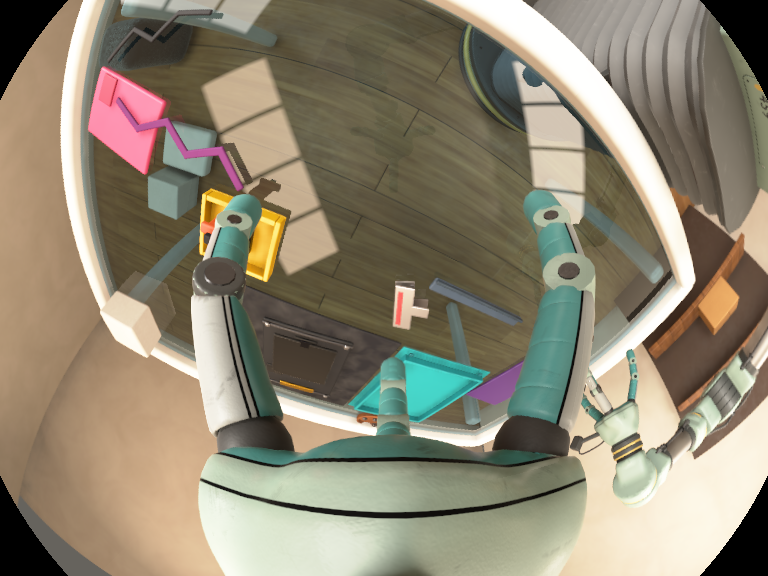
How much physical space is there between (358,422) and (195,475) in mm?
1663

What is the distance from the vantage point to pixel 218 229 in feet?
0.271

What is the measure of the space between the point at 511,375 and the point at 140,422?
243.7 cm

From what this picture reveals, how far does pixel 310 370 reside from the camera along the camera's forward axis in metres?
0.534

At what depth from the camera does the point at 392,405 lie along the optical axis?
14.0 centimetres

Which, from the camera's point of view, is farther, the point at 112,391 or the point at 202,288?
the point at 112,391

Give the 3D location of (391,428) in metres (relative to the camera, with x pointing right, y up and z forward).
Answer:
(0.004, -0.072, 0.118)

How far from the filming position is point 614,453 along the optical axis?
0.793 ft

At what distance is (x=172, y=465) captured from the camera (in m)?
1.110

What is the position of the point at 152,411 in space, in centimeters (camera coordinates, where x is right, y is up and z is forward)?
(-183.6, -98.0, 128.3)

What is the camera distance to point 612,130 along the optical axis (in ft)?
0.620

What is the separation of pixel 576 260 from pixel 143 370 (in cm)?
262.2

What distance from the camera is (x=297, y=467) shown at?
0.089ft

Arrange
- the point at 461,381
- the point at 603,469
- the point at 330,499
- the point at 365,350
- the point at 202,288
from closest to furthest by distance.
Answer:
the point at 330,499 → the point at 202,288 → the point at 365,350 → the point at 461,381 → the point at 603,469

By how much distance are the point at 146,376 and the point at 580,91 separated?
2739 mm

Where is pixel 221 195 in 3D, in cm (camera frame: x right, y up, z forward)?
(-22.7, 12.9, 29.5)

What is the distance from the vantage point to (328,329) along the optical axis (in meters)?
0.462

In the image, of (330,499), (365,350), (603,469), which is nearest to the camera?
(330,499)

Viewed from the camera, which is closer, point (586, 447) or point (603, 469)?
point (603, 469)

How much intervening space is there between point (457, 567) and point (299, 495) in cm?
2.0

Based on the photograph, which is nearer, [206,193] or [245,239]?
[245,239]

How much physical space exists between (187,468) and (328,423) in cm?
162.5

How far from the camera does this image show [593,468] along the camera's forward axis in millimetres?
1032
